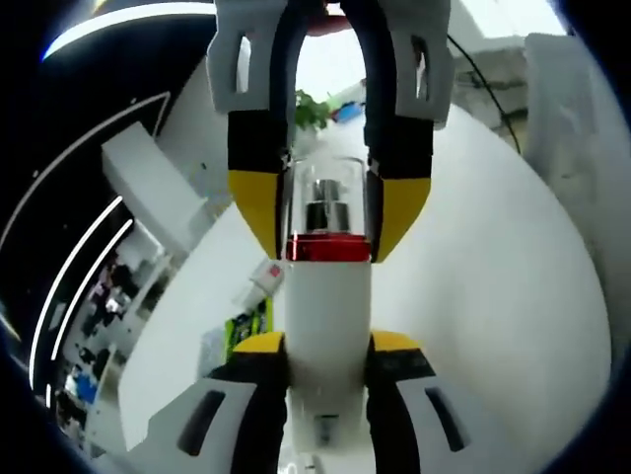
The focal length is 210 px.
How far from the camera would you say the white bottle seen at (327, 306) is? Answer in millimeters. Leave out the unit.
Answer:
82
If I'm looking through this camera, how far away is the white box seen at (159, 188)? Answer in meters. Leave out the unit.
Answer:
2.104
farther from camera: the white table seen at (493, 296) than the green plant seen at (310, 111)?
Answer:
no
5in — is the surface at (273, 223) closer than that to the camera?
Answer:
yes
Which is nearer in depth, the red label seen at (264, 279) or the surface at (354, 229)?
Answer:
surface at (354, 229)
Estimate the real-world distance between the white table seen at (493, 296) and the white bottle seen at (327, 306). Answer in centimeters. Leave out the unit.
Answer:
12.6
